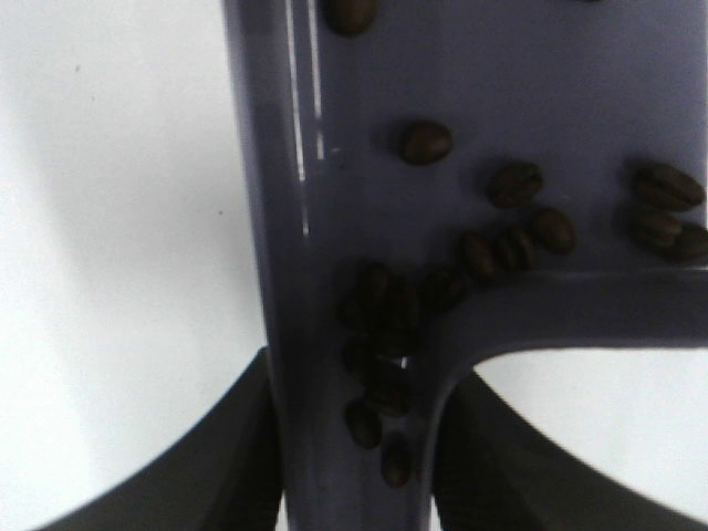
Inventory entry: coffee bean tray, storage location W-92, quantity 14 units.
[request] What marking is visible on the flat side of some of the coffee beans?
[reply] A lengthwise crease
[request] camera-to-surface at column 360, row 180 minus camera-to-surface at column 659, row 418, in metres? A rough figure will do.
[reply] -0.05 meters.
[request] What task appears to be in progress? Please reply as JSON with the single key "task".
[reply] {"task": "handling or pouring coffee beans with a dark tray-like container"}
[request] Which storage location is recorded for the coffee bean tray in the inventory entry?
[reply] The recorded storage location is W-92.
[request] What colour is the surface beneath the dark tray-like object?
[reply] White
